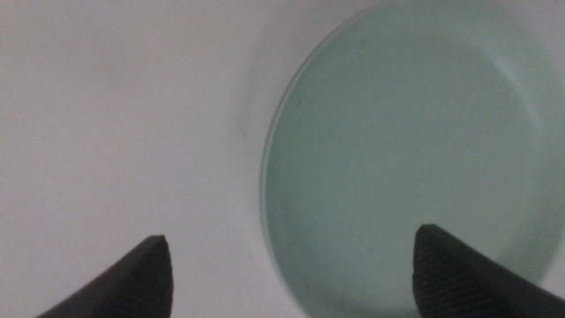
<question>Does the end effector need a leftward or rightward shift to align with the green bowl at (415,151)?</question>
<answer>right</answer>
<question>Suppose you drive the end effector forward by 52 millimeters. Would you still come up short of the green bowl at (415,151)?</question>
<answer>yes</answer>
